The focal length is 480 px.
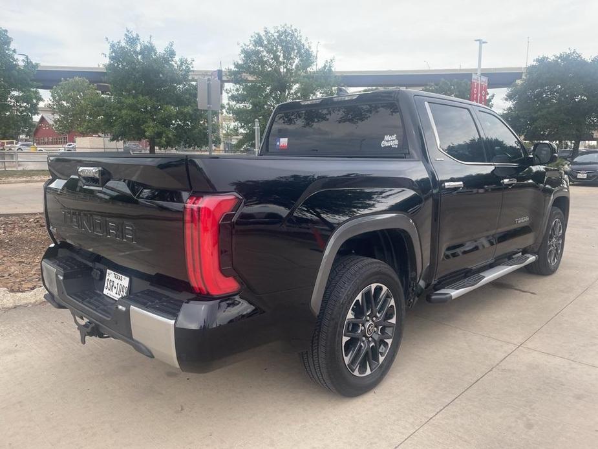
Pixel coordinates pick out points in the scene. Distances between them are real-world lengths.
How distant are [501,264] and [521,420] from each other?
6.54ft

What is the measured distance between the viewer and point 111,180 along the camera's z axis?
246 cm

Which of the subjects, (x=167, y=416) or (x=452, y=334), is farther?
(x=452, y=334)

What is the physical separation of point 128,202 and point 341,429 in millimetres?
1617

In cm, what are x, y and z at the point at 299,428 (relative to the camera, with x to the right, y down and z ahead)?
(0, 109, 255)

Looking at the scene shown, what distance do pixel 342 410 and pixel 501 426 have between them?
855 millimetres

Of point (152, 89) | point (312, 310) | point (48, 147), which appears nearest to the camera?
point (312, 310)

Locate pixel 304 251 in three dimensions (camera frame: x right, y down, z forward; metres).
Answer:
(0.03, 0.14, 2.40)

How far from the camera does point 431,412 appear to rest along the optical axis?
8.82 feet

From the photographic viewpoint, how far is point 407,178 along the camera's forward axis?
122 inches

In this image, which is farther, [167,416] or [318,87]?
[318,87]

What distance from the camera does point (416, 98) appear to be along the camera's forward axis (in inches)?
137

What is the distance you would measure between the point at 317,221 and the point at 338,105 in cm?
172

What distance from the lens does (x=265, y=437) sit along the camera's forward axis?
2.48 metres

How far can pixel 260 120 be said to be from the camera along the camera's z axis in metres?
21.6

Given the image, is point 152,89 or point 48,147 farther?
point 48,147

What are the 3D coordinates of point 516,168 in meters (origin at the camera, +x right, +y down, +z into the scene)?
(1.97, -0.51, 4.31)

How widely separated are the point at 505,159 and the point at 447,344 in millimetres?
1785

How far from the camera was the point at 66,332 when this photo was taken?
3775mm

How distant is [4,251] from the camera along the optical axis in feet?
19.0

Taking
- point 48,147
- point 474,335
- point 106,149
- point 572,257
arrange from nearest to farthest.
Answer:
1. point 474,335
2. point 572,257
3. point 106,149
4. point 48,147

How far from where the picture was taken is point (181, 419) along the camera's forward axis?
8.68 ft

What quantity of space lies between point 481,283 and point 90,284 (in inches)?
111
